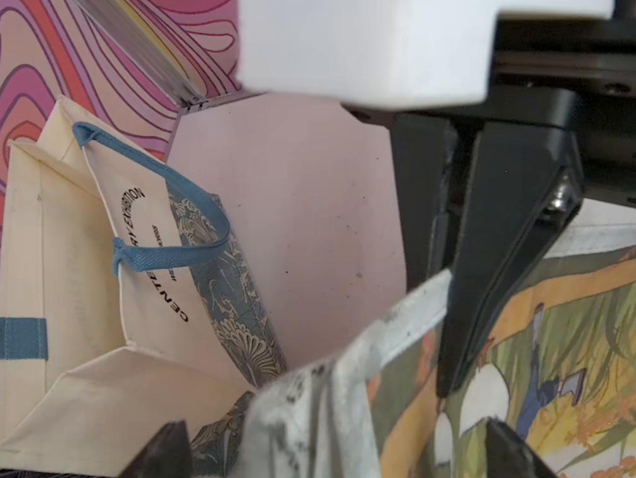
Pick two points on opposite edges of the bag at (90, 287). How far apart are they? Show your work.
Physical size ≈ 25.7 cm
Edges: (0, 280), (259, 301)
Size in pixels = √((259 - 0)² + (301 - 280)²) = 260 px
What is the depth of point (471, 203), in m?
0.124
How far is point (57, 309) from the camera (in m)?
0.372
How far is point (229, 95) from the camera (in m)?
0.833
